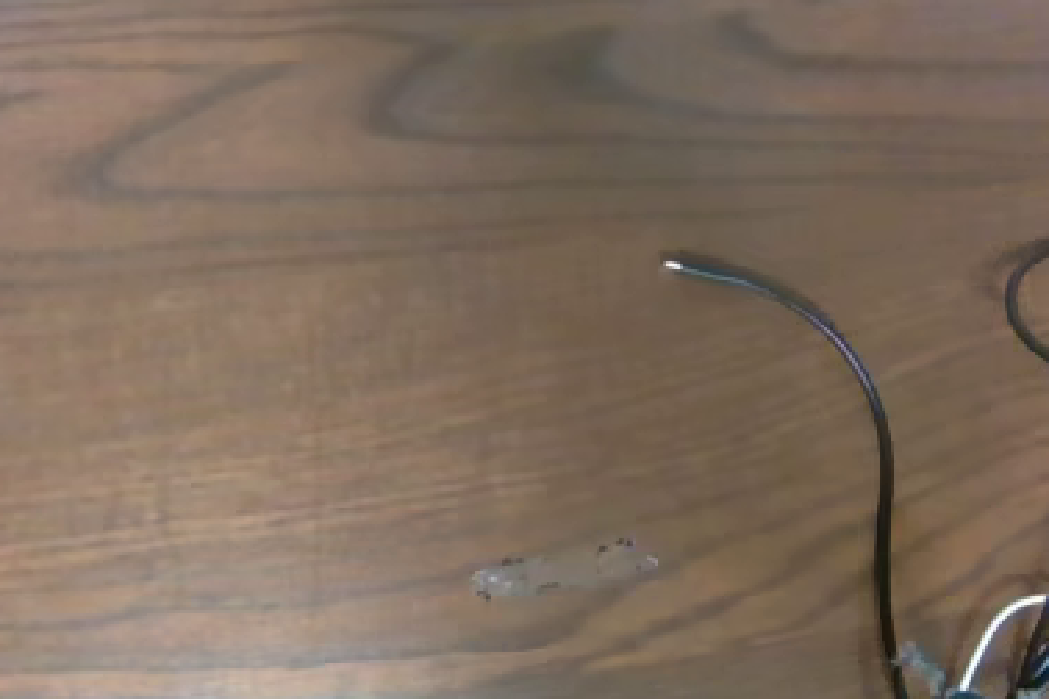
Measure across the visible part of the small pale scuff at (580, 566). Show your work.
True size: about 8.1 cm
Endpoints: (472, 588), (652, 553)
Size in pixels = sqrt((652 - 472)^2 + (588 - 553)^2) = 183 px
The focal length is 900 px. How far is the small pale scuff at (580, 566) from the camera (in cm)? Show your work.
Depth = focal length * true size / size in pixels = 900 * 8.1 / 183 = 39.8 cm
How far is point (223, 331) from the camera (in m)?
0.397
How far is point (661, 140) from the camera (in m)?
0.412
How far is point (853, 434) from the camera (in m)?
0.405
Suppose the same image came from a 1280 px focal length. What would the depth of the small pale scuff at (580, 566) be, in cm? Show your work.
Depth = focal length * true size / size in pixels = 1280 * 8.1 / 183 = 56.7 cm
